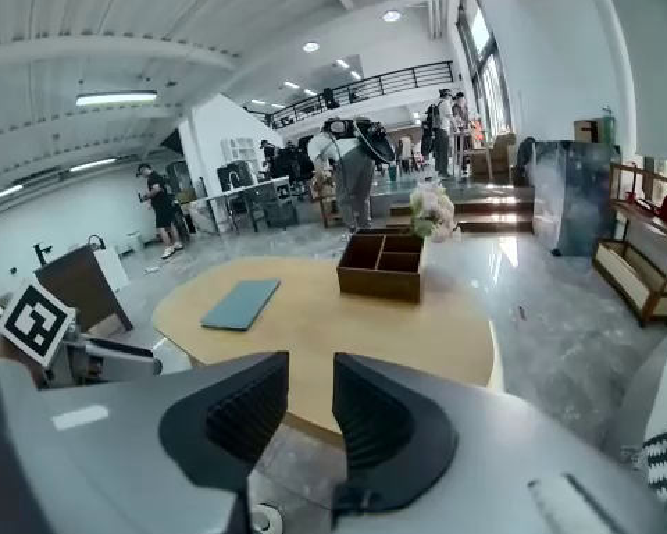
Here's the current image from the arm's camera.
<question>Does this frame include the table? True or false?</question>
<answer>true</answer>
